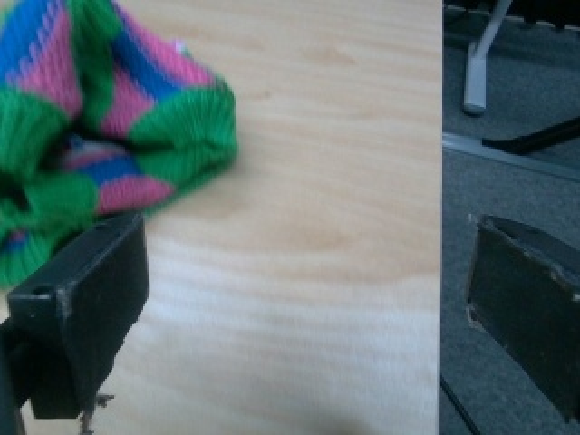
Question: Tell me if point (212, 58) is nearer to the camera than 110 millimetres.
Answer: No

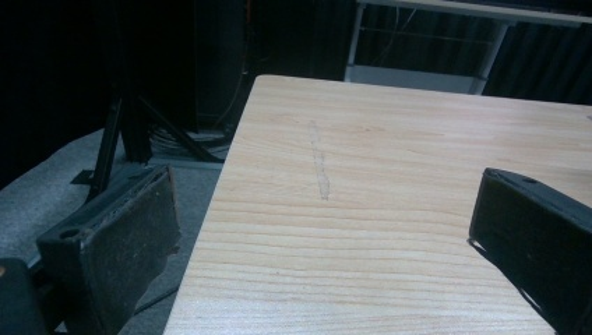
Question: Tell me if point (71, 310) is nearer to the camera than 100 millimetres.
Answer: Yes

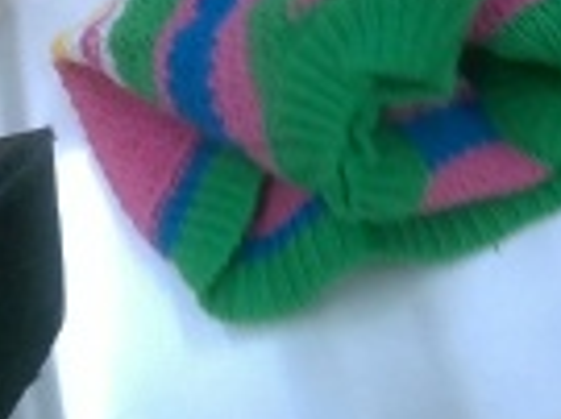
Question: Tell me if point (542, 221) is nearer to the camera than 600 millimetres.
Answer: Yes

